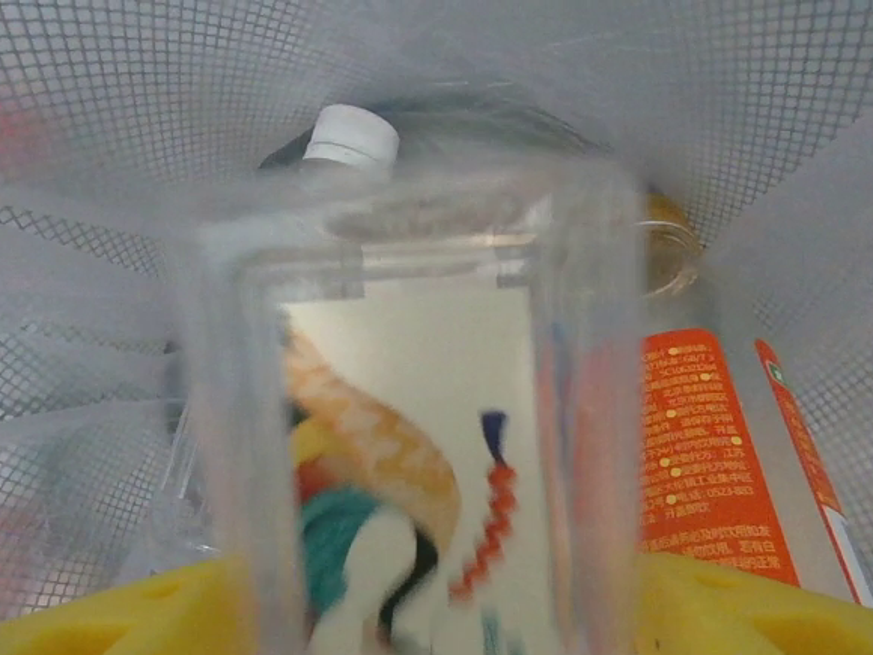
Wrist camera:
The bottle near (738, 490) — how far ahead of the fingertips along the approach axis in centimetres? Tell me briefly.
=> Looks like 3.2 centimeters.
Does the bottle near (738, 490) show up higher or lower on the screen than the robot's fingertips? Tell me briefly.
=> In the image, the bottle near (738, 490) appears higher than the robot's fingertips.
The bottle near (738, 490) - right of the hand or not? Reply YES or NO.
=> YES
